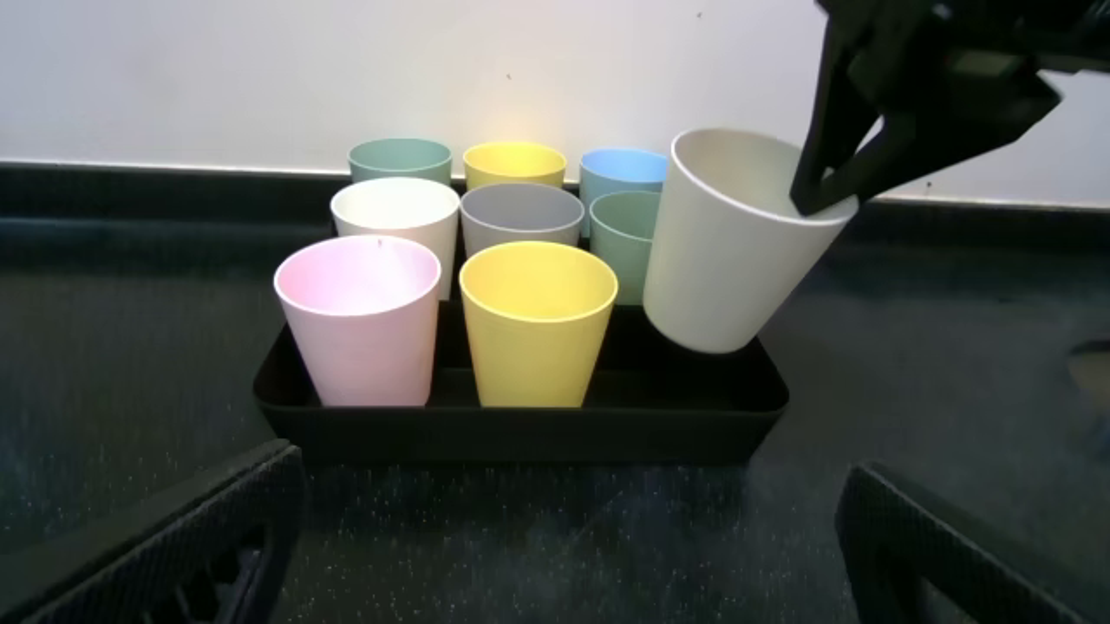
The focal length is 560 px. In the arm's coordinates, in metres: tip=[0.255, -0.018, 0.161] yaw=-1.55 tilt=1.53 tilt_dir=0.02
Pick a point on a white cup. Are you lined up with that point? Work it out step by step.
White cup: pixel (737, 243)
Where the gripper would land if lowered vertically: below the image
Gap right in the image ≈ 0.065 m
Gap up in the image ≈ 0.137 m
Image right, in the arm's axes = (cos(yaw), sin(yaw)) = (cos(-1.55), sin(-1.55)) = (0.021, -1.000)
Image up, in the arm's axes = (-sin(yaw), cos(yaw)) = (1.000, 0.021)
Move = gap right × image right + gap up × image up = 0.065 × (0.021, -1.000) + 0.137 × (1.000, 0.021) = (0.138, -0.062) m
Goal = tip + move = (0.255, -0.018) + (0.138, -0.062) = (0.393, -0.080) m
Distance to move = √(0.138² + (-0.062)²) = 0.151 m
Lined up (within 0.02 m)? 0.151 ≥ 0.02, so no
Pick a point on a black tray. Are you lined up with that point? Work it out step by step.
Black tray: pixel (519, 425)
Where the gripper would land if lowered vertically: below the image
Gap right in the image ≈ -0.014 m
Gap up in the image ≈ 0.138 m
Image right, in the arm's axes = (cos(yaw), sin(yaw)) = (cos(-1.55), sin(-1.55)) = (0.021, -1.000)
Image up, in the arm's axes = (-sin(yaw), cos(yaw)) = (1.000, 0.021)
Move = gap right × image right + gap up × image up = -0.014 × (0.021, -1.000) + 0.138 × (1.000, 0.021) = (0.138, 0.017) m
Goal = tip + move = (0.255, -0.018) + (0.138, 0.017) = (0.393, -0.001) m
Distance to move = √(0.138² + 0.017²) = 0.139 m
Lined up (within 0.02 m)? 0.139 ≥ 0.02, so no
